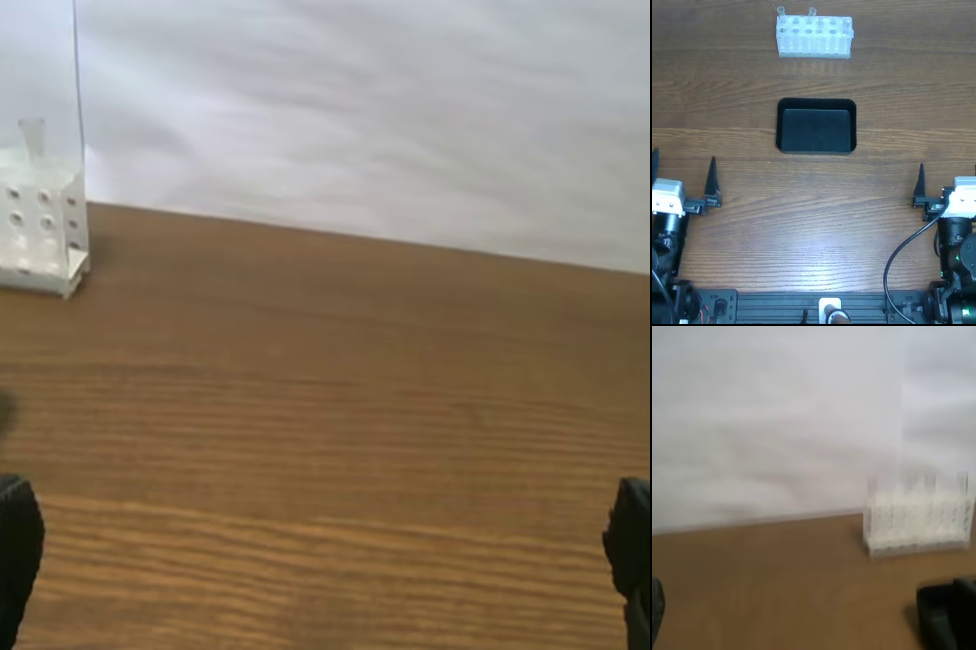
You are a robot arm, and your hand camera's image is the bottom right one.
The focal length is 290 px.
Q1. How far does the TCP still need to travel forward to reach the level of the rack at x=917, y=514?
[A] 76 millimeters
[B] 207 millimeters
[C] 126 millimeters
[D] 340 millimeters
A1. [D]

Q2. Please say if the rack at x=917, y=514 is on the left or right of the tool.
[A] right
[B] left
A2. [A]

